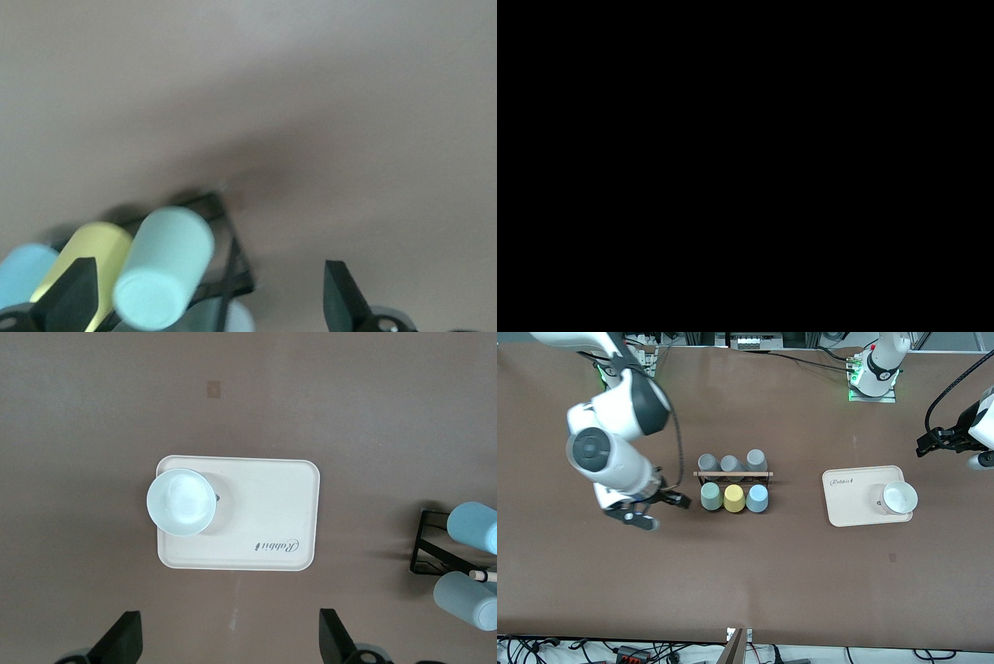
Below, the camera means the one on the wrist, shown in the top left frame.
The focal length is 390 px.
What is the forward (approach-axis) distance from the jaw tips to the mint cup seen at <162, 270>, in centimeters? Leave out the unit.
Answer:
11.6
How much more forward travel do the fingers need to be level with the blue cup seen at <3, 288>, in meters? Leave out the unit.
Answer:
0.161
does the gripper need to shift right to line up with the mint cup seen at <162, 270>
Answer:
No.
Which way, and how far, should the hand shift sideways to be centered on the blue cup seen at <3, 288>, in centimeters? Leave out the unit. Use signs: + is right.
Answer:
-19.4
